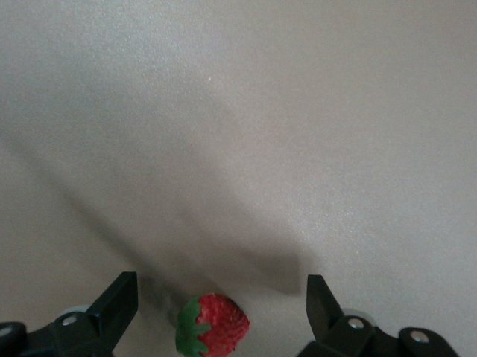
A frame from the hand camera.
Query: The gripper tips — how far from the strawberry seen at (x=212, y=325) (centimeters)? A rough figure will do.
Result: 3
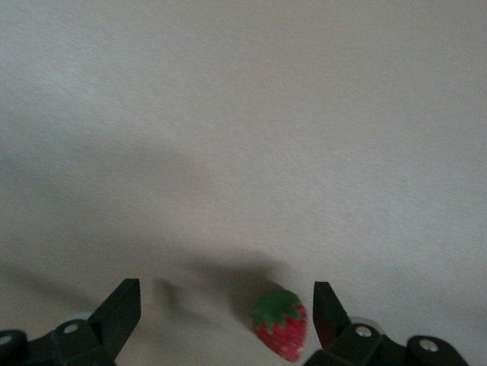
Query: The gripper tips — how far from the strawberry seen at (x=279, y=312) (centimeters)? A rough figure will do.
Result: 3
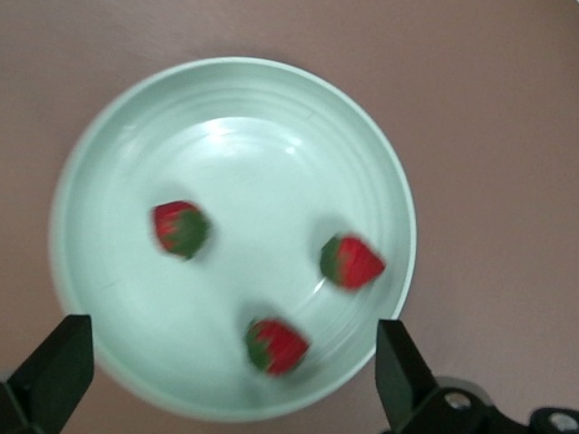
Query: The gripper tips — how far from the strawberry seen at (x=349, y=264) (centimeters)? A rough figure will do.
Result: 11
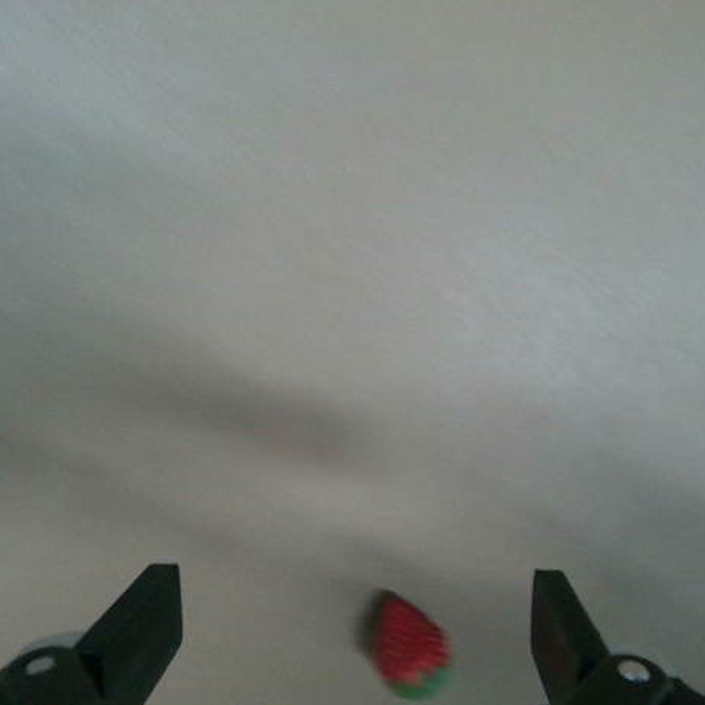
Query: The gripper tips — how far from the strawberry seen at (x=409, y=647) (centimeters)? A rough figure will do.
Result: 10
